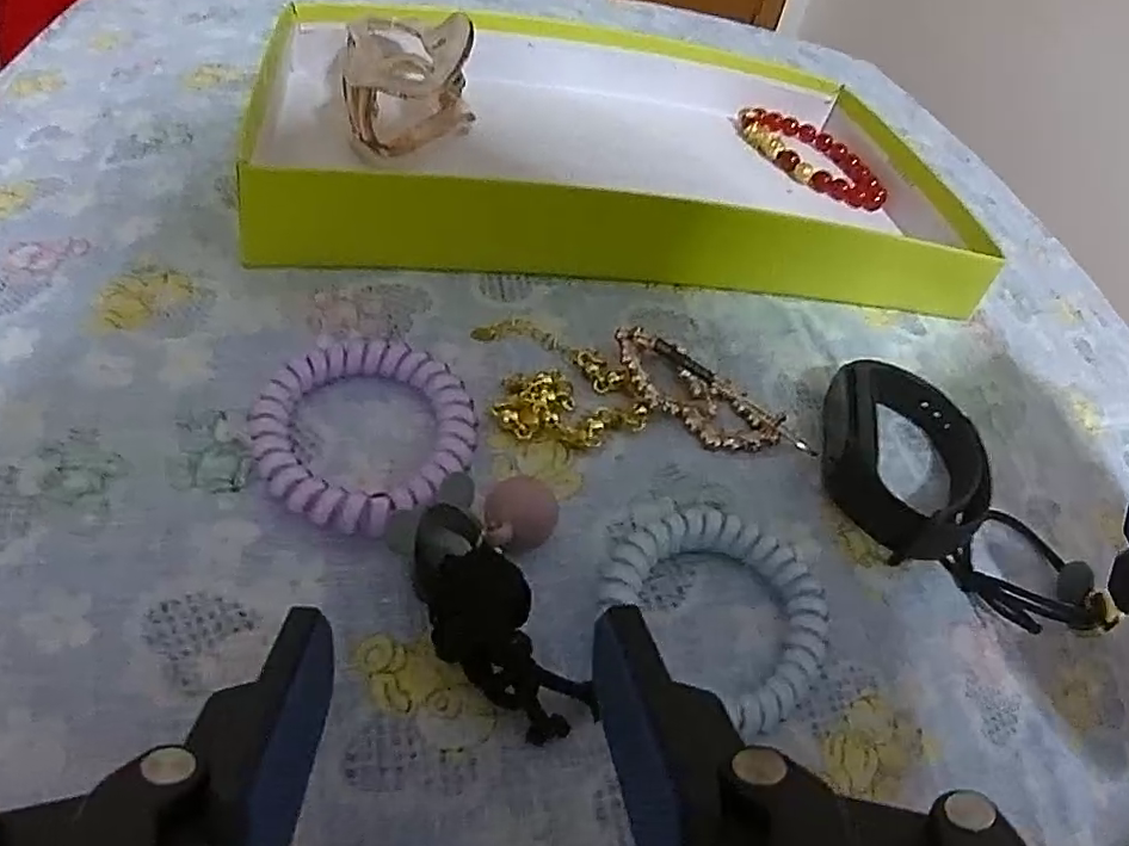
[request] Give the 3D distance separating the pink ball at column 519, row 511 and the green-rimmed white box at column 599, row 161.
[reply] 17cm
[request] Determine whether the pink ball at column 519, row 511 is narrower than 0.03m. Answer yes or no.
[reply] Yes
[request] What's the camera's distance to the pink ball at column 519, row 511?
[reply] 15cm
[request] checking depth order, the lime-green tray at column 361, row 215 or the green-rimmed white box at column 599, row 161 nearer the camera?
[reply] The lime-green tray
